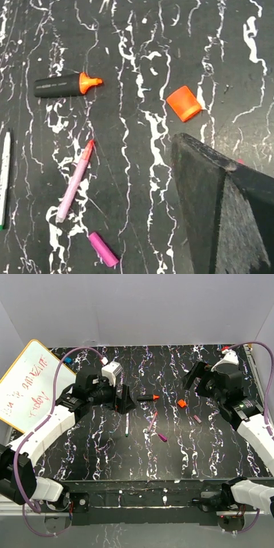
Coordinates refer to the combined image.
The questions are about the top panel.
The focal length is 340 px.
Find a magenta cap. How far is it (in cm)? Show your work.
Location: (103, 249)
Edge pixels: (89, 234), (115, 266)
Apparent size = √((115 - 89)² + (266 - 234)²) = 41 px
True size ≈ 4.3 cm
Depth = focal length · true size / apparent size = 340 · 4.3 / 41 = 35.7 cm
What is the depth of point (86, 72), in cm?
44.2
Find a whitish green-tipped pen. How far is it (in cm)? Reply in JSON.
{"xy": [3, 179], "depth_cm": 45.2}
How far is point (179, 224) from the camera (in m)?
0.36
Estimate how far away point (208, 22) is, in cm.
38.7
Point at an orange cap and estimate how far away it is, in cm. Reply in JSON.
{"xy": [184, 104], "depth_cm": 36.5}
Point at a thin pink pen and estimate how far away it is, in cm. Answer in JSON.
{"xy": [75, 179], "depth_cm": 40.7}
